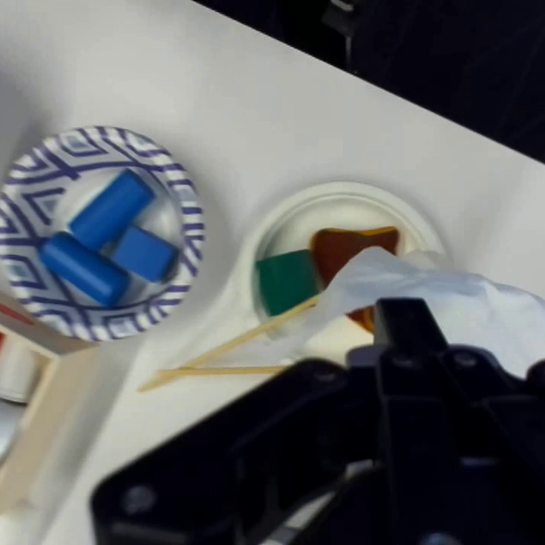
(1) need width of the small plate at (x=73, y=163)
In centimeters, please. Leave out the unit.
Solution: 15.2
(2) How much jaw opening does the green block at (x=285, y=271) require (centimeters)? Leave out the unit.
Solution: 4.0
